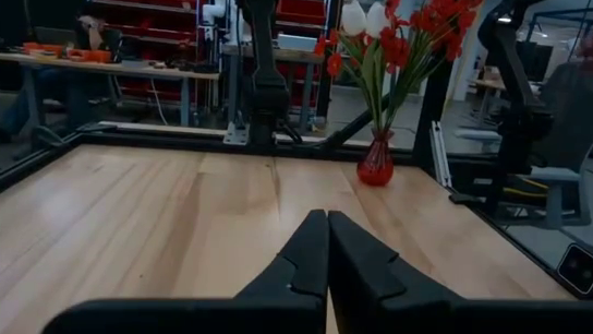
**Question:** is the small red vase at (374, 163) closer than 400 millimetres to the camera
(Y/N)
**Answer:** N

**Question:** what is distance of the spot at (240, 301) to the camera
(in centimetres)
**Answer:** The camera is 3.6 centimetres from the spot at (240, 301).

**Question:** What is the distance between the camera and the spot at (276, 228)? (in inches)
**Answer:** Its depth is about 18.8 inches.

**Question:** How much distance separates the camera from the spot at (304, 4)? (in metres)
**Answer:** Looks like 4.519 metres.

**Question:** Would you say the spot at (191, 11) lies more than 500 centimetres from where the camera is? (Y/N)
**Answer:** N

